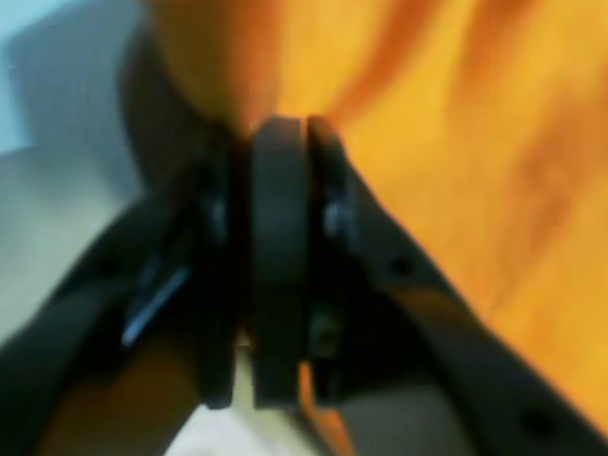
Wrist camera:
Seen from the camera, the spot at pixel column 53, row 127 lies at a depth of 13.6 centimetres.
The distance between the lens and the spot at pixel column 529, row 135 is 18.7 centimetres.
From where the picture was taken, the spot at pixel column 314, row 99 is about 15.3 centimetres away.
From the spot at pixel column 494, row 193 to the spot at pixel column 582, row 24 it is 5.9 centimetres.
